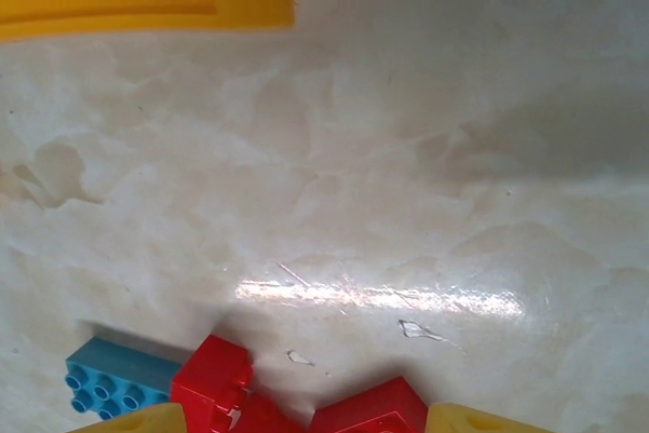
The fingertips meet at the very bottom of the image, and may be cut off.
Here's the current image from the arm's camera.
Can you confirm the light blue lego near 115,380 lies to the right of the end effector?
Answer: Nope
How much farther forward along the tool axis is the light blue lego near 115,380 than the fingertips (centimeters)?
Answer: 8.7 cm
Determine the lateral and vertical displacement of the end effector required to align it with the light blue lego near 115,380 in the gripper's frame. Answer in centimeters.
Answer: Left by 8.9 cm, down by 6.4 cm
